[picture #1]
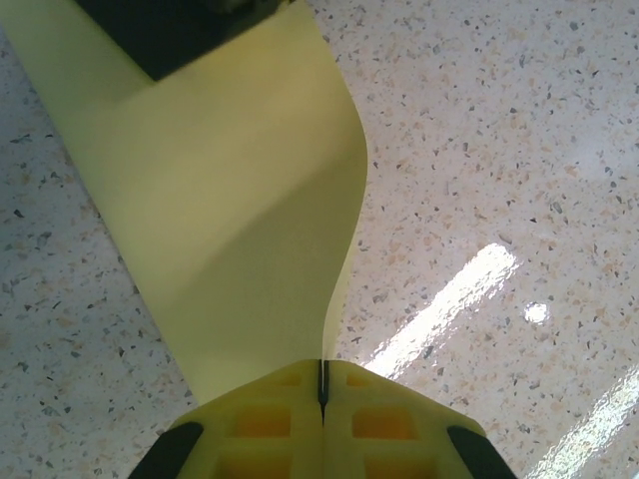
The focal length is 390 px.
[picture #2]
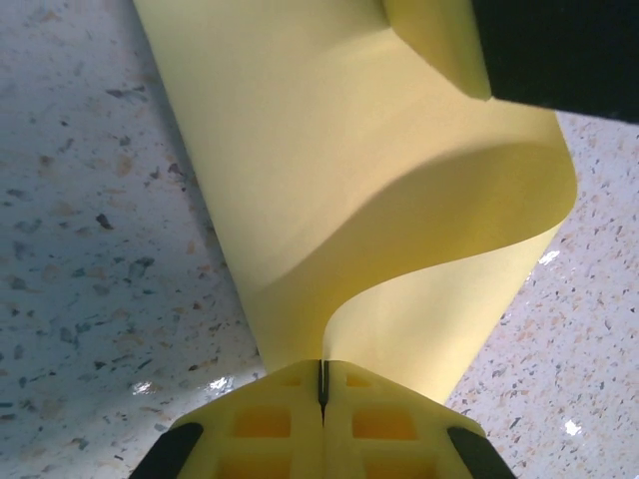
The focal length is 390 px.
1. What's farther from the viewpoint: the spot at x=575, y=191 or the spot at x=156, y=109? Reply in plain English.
The spot at x=575, y=191 is further away.
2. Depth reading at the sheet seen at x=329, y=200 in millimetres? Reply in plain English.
It's roughly 92 mm from the lens.
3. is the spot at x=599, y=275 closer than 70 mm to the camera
no
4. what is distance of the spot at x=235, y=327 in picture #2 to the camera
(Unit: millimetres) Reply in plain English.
Estimated at 96 mm.
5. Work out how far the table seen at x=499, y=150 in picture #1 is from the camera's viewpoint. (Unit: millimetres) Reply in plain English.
I'd estimate 157 mm.
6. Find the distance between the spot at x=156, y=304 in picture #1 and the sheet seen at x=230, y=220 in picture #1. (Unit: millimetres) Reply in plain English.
Around 40 mm, point to point.
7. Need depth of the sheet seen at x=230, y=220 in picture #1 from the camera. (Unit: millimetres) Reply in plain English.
It's roughly 144 mm from the lens.
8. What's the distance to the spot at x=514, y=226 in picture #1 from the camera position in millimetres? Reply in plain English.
157 mm or so.
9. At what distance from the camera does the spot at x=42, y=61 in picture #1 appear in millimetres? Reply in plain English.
I'd say 136 mm.
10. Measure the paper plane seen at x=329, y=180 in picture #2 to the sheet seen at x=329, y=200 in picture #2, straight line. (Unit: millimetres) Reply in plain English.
Around 5 mm.
